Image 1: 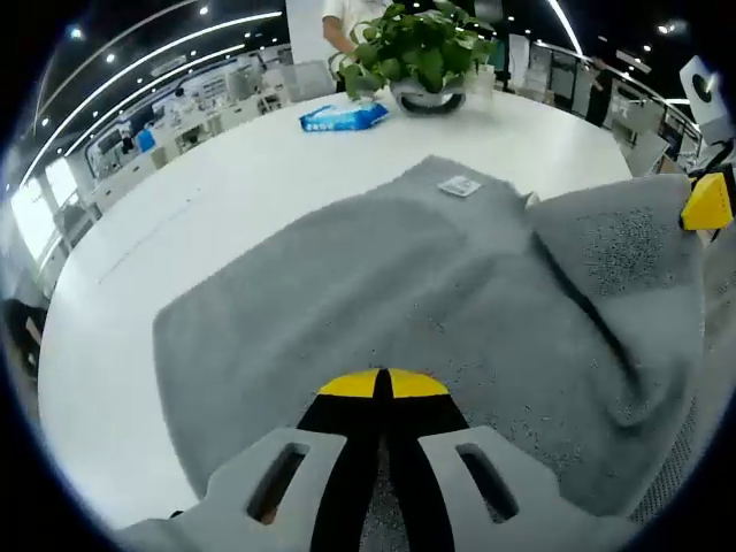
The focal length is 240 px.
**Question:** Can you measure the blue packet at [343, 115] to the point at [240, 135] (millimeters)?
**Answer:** Best guess: 387 millimeters.

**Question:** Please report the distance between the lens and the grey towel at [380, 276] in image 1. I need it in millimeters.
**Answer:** About 158 millimeters from the camera.

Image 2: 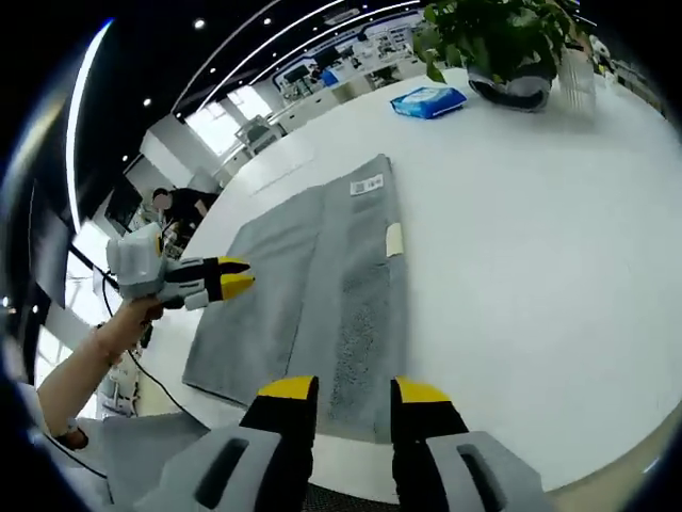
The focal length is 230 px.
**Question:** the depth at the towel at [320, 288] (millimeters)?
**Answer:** Somewhere near 232 millimeters.

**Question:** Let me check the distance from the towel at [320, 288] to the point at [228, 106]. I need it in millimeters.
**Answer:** Straight line: 5844 millimeters.

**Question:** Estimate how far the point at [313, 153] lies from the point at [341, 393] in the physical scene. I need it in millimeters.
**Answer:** ~576 millimeters

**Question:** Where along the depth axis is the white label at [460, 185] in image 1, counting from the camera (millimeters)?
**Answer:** It's roughly 227 millimeters from the lens.

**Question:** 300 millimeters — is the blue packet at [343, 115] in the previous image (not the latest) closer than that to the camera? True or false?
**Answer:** false

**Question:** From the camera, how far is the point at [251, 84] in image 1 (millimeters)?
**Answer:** Its depth is about 2153 millimeters.

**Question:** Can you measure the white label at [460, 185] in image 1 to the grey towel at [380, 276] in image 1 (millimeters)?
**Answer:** I'd say 140 millimeters.

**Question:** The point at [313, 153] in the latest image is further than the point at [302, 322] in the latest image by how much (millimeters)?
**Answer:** Something like 329 millimeters.

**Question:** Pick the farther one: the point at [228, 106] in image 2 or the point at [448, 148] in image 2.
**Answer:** The point at [228, 106] in image 2 lies farther out.

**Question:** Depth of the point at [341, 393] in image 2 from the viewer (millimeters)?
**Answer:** It's about 157 millimeters away.

